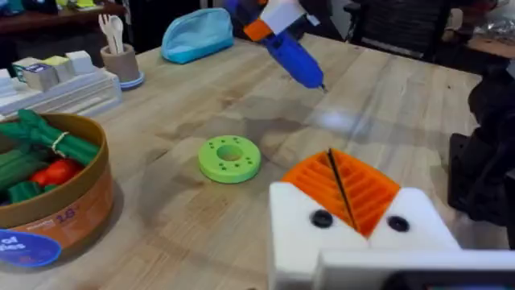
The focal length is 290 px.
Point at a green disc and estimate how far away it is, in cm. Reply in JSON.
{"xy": [229, 154], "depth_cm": 43.4}
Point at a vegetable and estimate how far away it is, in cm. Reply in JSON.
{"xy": [63, 169], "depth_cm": 29.9}
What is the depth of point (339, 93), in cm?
63.8
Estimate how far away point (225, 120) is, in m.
0.516
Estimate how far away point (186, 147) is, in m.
0.448
